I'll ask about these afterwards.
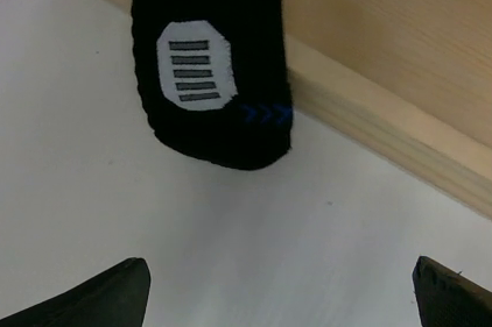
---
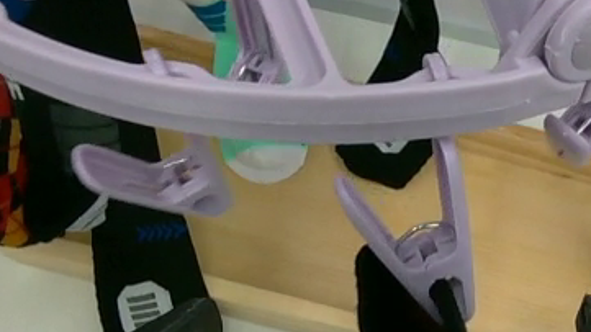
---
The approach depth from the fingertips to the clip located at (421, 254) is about 0.039 meters.
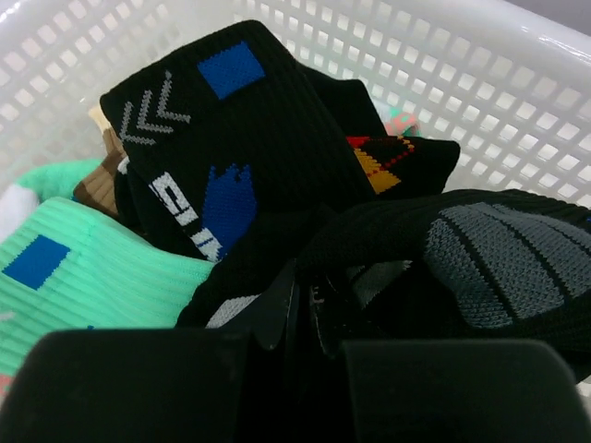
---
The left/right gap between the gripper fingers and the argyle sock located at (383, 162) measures 0.038 meters right.
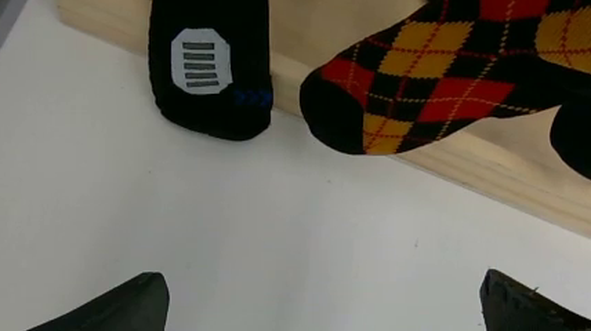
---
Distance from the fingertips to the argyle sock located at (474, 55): 0.142 meters.
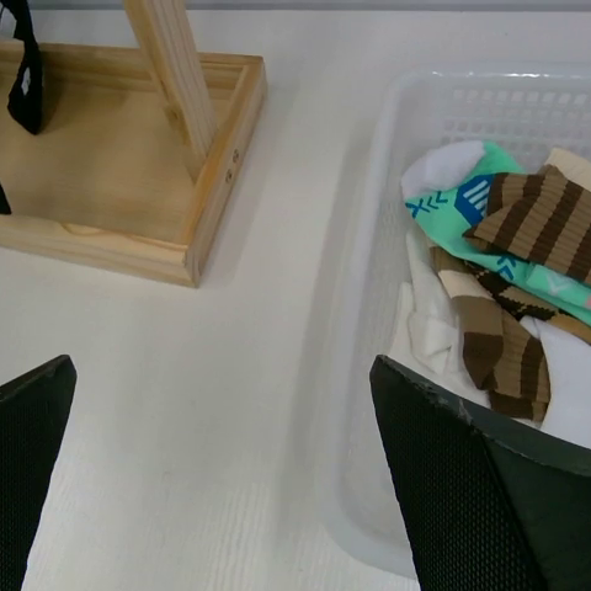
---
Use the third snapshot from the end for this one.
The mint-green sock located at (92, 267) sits 0.096 meters from the gripper's fingertips.
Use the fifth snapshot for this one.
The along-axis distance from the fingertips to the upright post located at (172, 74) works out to 0.262 meters.
